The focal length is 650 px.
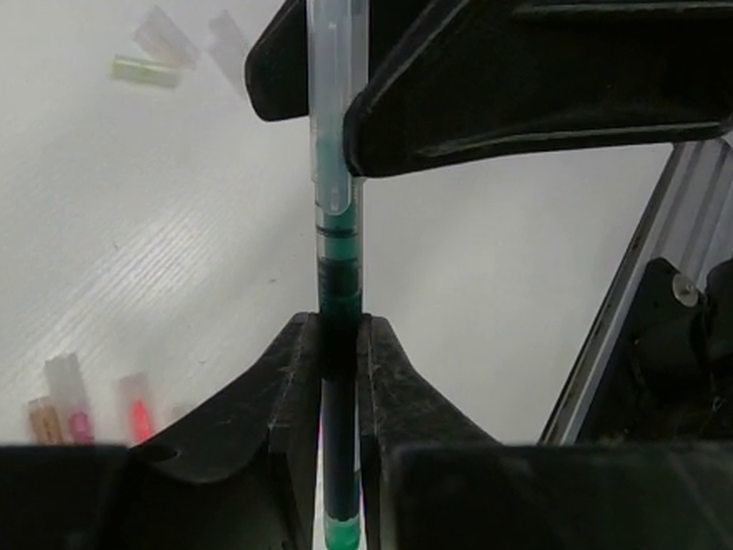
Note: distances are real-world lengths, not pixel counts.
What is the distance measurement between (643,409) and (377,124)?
445 millimetres

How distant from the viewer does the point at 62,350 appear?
330 mm

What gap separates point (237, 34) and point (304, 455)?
1.326ft

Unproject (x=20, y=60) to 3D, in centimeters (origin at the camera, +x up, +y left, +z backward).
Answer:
(12.2, 19.8, -36.6)

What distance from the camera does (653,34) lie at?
0.12 metres

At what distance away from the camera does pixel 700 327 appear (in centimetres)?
43.5

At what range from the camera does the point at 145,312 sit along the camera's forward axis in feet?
1.17

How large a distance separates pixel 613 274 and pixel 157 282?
36.2 cm

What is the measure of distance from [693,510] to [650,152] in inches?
25.46

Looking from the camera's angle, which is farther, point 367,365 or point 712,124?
point 712,124

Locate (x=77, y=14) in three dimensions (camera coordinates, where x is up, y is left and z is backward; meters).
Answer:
(0.159, 0.177, -0.390)

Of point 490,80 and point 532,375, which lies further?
point 532,375

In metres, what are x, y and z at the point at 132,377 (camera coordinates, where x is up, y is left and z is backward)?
(-0.053, 0.122, -0.341)

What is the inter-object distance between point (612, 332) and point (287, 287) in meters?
0.26

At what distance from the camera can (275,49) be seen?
0.12 meters

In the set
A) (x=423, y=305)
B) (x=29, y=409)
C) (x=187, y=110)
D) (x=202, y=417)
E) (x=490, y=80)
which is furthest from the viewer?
(x=423, y=305)

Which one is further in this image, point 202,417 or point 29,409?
point 29,409

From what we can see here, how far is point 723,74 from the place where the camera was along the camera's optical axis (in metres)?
0.12

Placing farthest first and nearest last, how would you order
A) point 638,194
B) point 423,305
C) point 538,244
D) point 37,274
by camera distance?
point 638,194 → point 538,244 → point 423,305 → point 37,274

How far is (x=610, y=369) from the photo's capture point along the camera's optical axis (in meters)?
0.49

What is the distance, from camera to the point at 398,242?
446mm

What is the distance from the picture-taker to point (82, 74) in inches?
14.97
